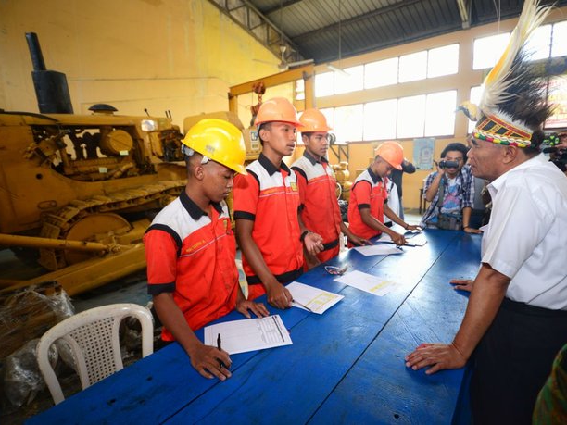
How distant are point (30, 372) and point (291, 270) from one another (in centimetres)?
236

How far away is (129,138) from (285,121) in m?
4.25

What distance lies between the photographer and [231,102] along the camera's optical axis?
373 inches

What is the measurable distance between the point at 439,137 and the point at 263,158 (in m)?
10.8

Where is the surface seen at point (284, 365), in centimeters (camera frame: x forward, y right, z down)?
(114, 1, 63)

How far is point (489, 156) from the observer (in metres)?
1.33

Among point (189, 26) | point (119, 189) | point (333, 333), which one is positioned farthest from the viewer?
point (189, 26)

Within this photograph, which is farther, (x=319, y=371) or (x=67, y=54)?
(x=67, y=54)

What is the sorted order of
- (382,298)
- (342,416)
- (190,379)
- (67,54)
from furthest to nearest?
(67,54) → (382,298) → (190,379) → (342,416)

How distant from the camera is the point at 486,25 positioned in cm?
939

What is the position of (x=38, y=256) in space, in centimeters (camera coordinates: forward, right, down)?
(450, -387, 70)

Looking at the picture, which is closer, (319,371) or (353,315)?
(319,371)

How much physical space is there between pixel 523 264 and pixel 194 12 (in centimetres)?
1289

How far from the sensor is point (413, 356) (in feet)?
3.76

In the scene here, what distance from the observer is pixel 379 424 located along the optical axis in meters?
0.87

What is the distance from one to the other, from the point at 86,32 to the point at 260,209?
9.63m

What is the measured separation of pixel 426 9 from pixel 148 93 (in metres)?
10.5

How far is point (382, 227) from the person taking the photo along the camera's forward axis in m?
2.90

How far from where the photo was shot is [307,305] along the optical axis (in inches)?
63.0

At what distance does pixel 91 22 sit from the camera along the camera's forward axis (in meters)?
8.18

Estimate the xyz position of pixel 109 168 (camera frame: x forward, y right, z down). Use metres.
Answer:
(5.13, -3.15, -0.81)

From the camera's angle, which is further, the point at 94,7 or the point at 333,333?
the point at 94,7

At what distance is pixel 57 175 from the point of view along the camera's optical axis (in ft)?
14.1
